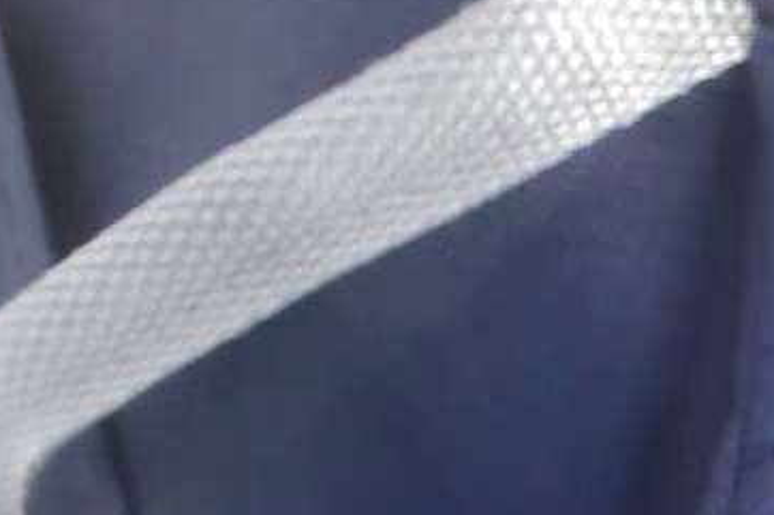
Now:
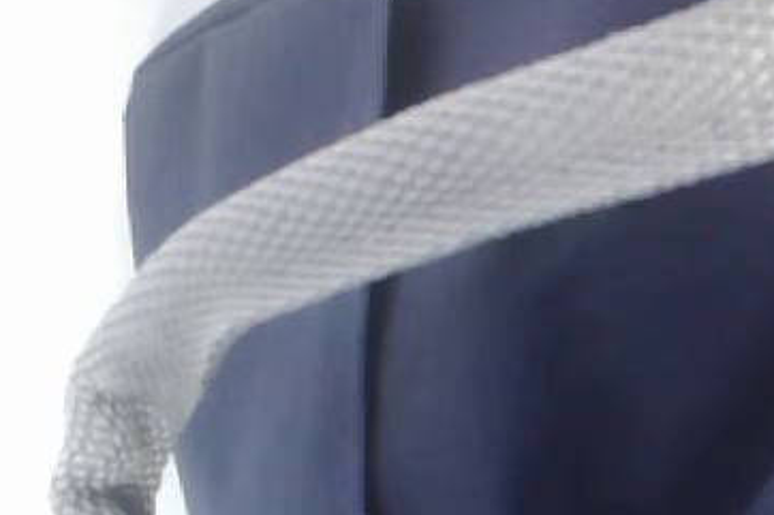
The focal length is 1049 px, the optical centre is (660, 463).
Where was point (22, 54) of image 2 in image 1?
out of view
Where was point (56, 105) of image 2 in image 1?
out of view
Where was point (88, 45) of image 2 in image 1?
out of view
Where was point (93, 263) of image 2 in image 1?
out of view
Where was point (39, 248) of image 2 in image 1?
out of view
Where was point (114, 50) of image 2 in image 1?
out of view
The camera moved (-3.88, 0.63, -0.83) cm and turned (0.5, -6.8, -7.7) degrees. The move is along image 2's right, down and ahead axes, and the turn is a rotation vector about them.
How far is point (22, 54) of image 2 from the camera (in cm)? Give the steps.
In image 1: out of view, so can't triangulate
Depth ≈ 25.6 cm
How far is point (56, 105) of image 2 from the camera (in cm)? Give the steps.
In image 1: out of view, so can't triangulate
Depth ≈ 25.8 cm
